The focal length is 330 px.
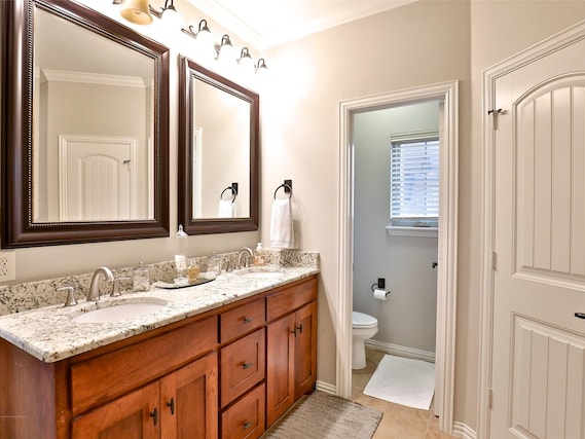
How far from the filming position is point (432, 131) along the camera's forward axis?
9.53 feet

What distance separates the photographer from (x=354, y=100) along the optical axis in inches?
90.1

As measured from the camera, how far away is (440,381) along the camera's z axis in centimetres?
205

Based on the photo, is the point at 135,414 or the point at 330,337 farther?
the point at 330,337

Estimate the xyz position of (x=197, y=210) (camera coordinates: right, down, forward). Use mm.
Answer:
(-614, -60, 2132)

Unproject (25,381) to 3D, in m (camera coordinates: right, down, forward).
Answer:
(-0.88, 0.54, 1.07)

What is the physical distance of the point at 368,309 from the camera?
3.22m

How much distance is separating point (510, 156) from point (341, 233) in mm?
1050

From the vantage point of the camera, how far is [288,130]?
252 centimetres

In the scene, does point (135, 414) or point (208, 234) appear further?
point (208, 234)

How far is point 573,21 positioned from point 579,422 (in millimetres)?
1637

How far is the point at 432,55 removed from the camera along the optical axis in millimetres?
2057

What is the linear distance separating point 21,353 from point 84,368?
10.7 inches

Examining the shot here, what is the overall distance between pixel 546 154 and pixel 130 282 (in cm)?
205

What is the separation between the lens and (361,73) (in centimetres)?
227

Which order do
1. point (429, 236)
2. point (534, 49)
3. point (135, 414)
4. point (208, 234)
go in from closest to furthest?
point (135, 414) → point (534, 49) → point (208, 234) → point (429, 236)

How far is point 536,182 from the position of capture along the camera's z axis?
62.0 inches

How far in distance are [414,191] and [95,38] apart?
2.59m

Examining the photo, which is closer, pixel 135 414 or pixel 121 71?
pixel 135 414

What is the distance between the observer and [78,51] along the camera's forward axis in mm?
1526

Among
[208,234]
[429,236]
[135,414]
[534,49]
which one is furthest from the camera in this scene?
[429,236]

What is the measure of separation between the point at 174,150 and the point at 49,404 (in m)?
1.39

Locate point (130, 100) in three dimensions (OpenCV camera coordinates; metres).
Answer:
(-0.87, -0.64, 1.75)
